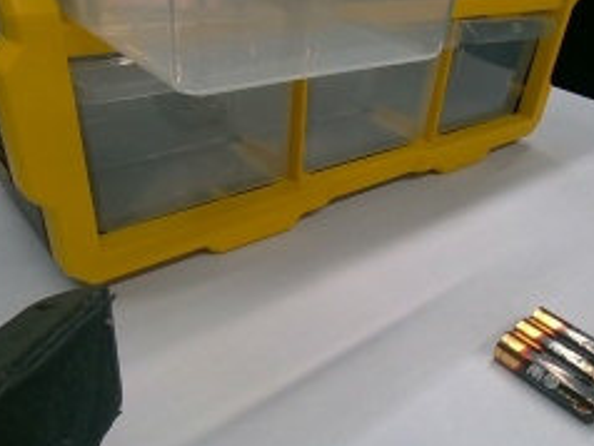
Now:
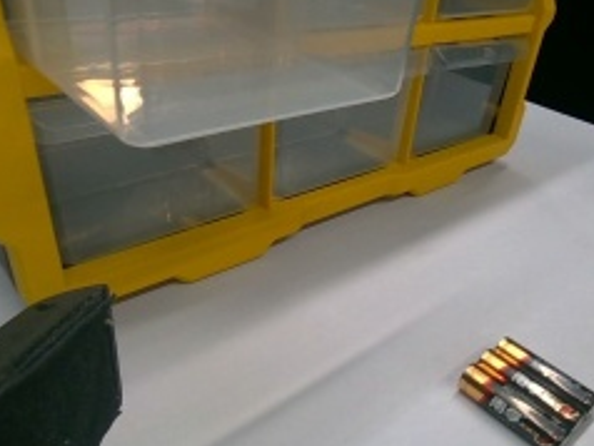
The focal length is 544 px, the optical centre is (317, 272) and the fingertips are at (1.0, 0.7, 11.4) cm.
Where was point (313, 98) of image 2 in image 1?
[354, 57]
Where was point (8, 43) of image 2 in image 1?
[53, 1]
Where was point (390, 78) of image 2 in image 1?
[430, 39]
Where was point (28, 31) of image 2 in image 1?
out of view
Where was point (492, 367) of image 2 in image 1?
[528, 336]
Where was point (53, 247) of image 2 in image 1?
[90, 212]
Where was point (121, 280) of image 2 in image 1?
[151, 248]
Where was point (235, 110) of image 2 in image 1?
[284, 66]
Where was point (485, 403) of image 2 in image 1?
[522, 370]
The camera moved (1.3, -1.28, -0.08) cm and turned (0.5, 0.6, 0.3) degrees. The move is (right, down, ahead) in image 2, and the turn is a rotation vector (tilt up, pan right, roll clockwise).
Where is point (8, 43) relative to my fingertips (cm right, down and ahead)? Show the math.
Match in image 1: (53, 1)
Lens distortion: small
Without the rotation = (53, 1) rotated by (-0.5, -0.6, -0.3) degrees = (46, 7)
Shift in x = 46 - 8 = 38 px
Pixels from centre = 46 - 317 = -271 px
Depth = (focal length · move right - pixels from centre · move ahead) / shift = (544 · 1.3 - (-271) · (-0.08)) / 38 = (707.2 - 21.68) / 38 = 685.52 / 38 = 18.0 cm
Right of the camera = (x - centre x) · depth / focal length = (8 - 317) · 18.0 / 544 = -10.2 cm
Down from the camera = (y - centre y) · depth / focal length = (43 - 272) · 18.0 / 544 = -7.6 cm
From the fingertips = (right, down, depth) - fingertips = (-10.2, -7.6, 18.0) - (1.0, 0.7, 11.4) = (-11.2, -8.3, 6.6) cm
Would the fingertips close on that exact spot? no
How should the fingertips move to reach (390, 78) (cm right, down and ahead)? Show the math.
Match in image 1: (430, 39)
Lens distortion: small
Without the rotation = (430, 39) rotated by (-0.5, -0.6, -0.3) degrees = (422, 45)
Shift in y = 45 - 78 = -33 px
Pixels from centre = 45 - 272 = -227 px
Depth = (focal length · move down - pixels from centre · move ahead) / shift = (544 · (-1.28) - (-227) · (-0.08)) / (-33) = (-696.32 - 18.16) / (-33) = -714.48 / (-33) = 21.7 cm
Right of the camera = (x - centre x) · depth / focal length = (390 - 317) · 21.7 / 544 = 2.9 cm
Down from the camera = (y - centre y) · depth / focal length = (78 - 272) · 21.7 / 544 = -7.7 cm
From the fingertips = (right, down, depth) - fingertips = (2.9, -7.7, 21.7) - (1.0, 0.7, 11.4) = (1.9, -8.4, 10.3) cm
Would the fingertips close on that exact spot? no
